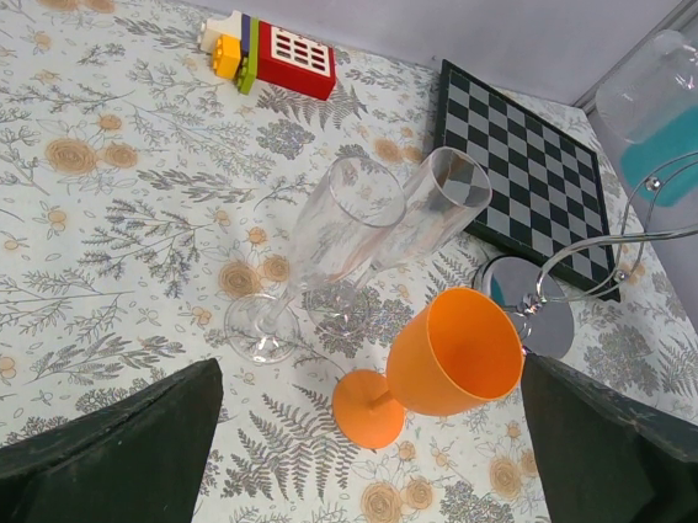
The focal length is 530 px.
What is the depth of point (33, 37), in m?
0.50
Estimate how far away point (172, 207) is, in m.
0.49
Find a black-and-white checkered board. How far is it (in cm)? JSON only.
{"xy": [545, 212], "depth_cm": 73.9}
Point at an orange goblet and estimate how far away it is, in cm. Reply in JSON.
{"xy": [456, 353], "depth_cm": 42.1}
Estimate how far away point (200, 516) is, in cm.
38.6
